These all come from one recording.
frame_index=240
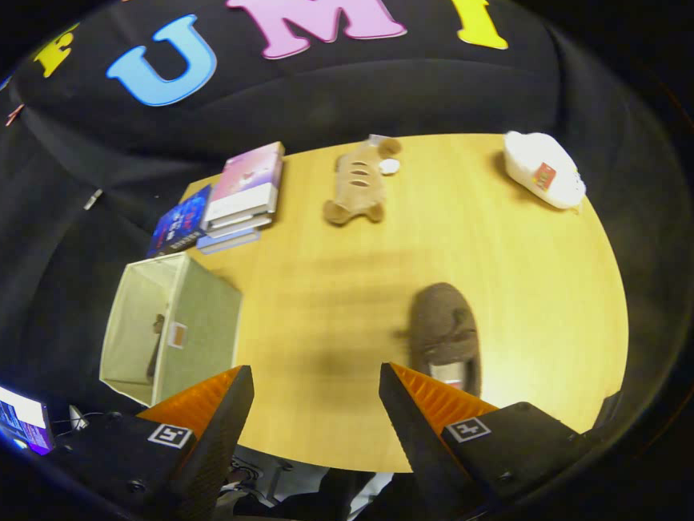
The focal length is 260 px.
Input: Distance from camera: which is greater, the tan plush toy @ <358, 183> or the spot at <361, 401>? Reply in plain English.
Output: Of the tan plush toy @ <358, 183> and the spot at <361, 401>, the one farther from the camera is the tan plush toy @ <358, 183>.
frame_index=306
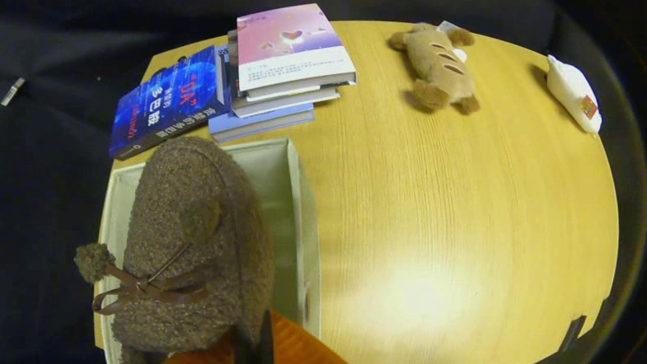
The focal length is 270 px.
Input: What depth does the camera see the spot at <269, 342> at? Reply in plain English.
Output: The z-distance from the camera to the spot at <269, 342> is 9.6 centimeters.
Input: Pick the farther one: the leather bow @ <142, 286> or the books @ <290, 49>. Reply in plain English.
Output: Of the leather bow @ <142, 286> and the books @ <290, 49>, the camera is farther from the books.
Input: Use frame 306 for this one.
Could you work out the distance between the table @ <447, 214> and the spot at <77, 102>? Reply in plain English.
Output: The table @ <447, 214> and the spot at <77, 102> are 101.7 centimeters apart.
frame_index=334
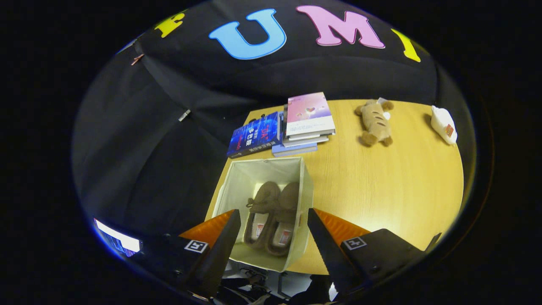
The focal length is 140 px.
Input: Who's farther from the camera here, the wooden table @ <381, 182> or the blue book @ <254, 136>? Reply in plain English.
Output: Out of the wooden table @ <381, 182> and the blue book @ <254, 136>, the one further from the camera is the blue book.
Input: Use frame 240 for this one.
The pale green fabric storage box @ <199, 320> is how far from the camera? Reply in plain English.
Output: As far as I can tell, the pale green fabric storage box @ <199, 320> is 35.4 centimeters from the camera.
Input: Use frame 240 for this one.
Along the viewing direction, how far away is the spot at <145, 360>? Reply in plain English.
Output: The spot at <145, 360> has a depth from the camera of 39.3 centimeters.
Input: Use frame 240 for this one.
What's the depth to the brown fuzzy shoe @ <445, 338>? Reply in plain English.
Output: The distance between the lens and the brown fuzzy shoe @ <445, 338> is 29.7 centimeters.
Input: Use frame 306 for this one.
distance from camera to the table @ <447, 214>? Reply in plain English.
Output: In camera coordinates, the table @ <447, 214> has a depth of 35.2 centimeters.
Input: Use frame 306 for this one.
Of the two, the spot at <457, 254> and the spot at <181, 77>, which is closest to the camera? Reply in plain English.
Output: Between the spot at <457, 254> and the spot at <181, 77>, the one that comes first in depth is the spot at <457, 254>.
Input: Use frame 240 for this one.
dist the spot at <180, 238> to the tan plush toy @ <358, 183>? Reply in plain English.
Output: The estimated distance from the tan plush toy @ <358, 183> to the spot at <180, 238> is 44.8 centimeters.
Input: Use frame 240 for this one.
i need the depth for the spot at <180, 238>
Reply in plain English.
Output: The spot at <180, 238> has a depth from the camera of 55.1 centimeters.
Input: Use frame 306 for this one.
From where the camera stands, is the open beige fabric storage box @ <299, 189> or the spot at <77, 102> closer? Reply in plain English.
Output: From the camera's viewpoint, the closer of the open beige fabric storage box @ <299, 189> and the spot at <77, 102> is the open beige fabric storage box @ <299, 189>.
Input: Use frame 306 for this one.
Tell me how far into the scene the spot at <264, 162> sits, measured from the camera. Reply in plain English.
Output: Along the camera's viewing axis, the spot at <264, 162> is 23.6 centimeters out.
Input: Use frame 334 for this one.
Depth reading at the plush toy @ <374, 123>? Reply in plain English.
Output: Relative to the camera, the plush toy @ <374, 123> sits at a depth of 36.5 centimeters.
